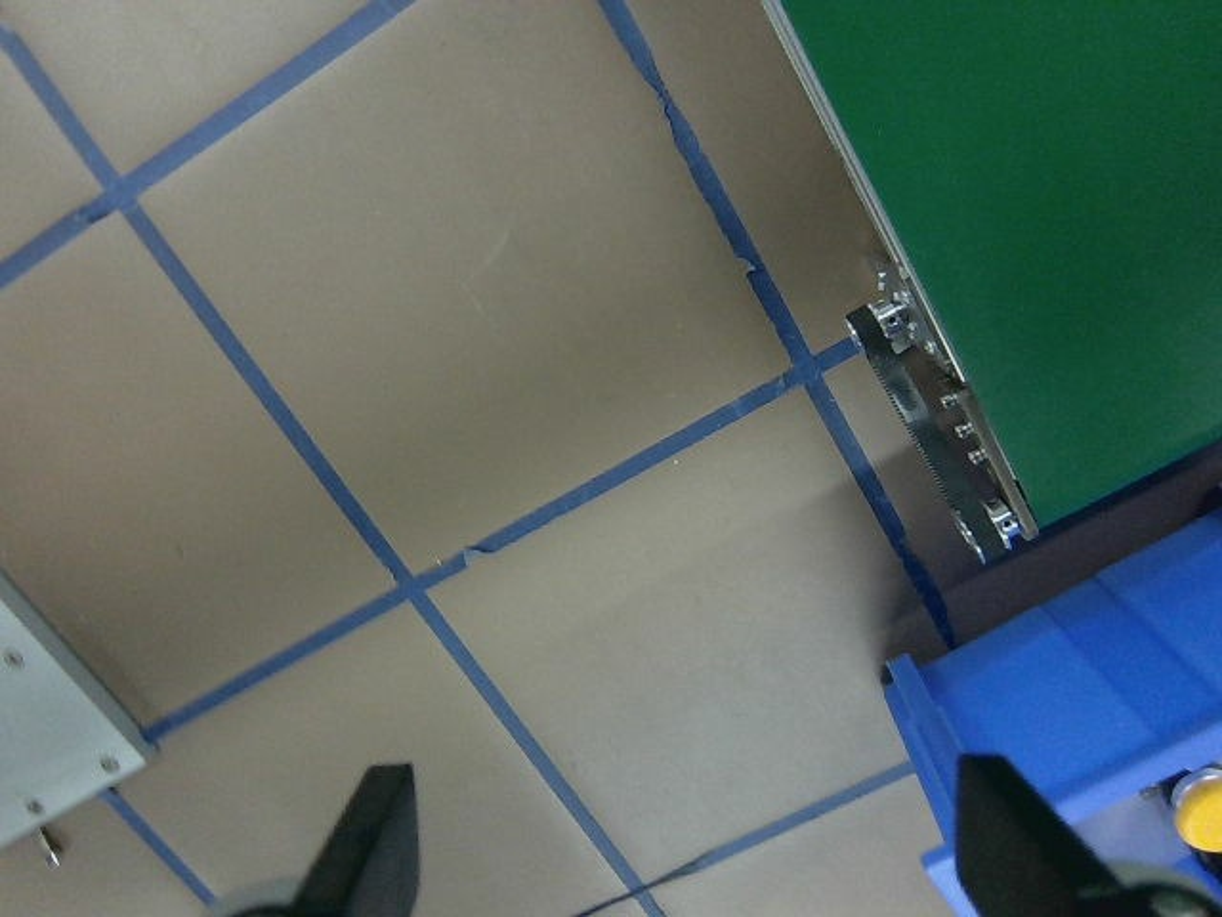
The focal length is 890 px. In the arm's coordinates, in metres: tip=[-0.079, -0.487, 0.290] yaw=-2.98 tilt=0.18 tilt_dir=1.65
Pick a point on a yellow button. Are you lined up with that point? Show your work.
Yellow button: at (1194, 822)
Where the gripper would land: (650, 412)
Gap right in the picture: about 0.260 m
Gap up in the picture: about -0.194 m
Picture right, in the arm's axes = (cos(yaw), sin(yaw)) = (cos(-2.98), sin(-2.98)) = (-0.987, -0.161)
Picture up, in the arm's axes = (-sin(yaw), cos(yaw)) = (0.161, -0.987)
Move = gap right * picture right + gap up * picture up = 0.260 * (-0.987, -0.161) + (-0.194) * (0.161, -0.987) = (-0.288, 0.150) m
Target = tip + move = (-0.079, -0.487) + (-0.288, 0.150) = (-0.367, -0.337) m
Distance to move = sqrt((-0.288)^2 + 0.150^2) = 0.325 m
Lined up (within 0.02 m)? 0.325 >= 0.02, so no
